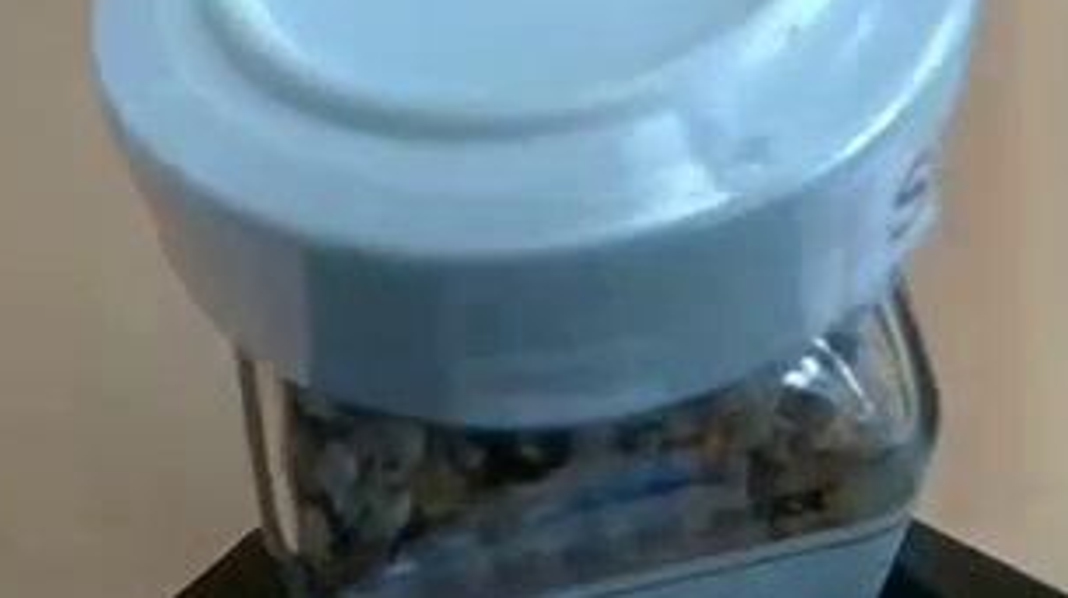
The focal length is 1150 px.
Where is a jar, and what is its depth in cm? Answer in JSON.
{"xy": [541, 1], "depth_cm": 5.8}
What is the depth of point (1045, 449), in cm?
18.0
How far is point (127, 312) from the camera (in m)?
0.18
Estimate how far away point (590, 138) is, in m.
0.05
